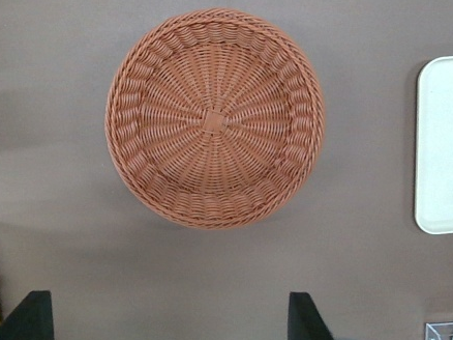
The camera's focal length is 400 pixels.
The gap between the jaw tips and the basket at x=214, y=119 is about 43.3 centimeters.
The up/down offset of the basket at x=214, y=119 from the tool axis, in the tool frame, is 5.3 centimeters up.
